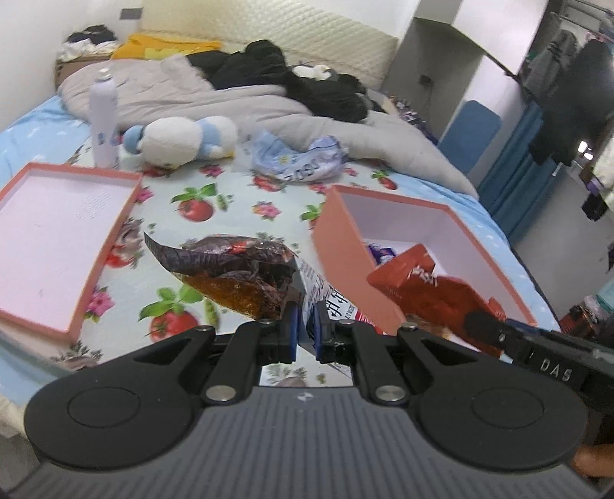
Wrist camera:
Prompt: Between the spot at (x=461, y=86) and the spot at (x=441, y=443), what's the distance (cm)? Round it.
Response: ~225 cm

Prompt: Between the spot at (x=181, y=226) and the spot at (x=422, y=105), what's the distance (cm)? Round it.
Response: ~221 cm

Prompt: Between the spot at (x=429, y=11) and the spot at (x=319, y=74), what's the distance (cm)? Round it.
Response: ~103 cm

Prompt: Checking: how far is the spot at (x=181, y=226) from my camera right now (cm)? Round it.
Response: ~46 cm

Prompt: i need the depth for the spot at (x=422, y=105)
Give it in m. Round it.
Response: ~2.01 m

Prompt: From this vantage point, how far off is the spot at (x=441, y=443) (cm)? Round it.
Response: ~4 cm

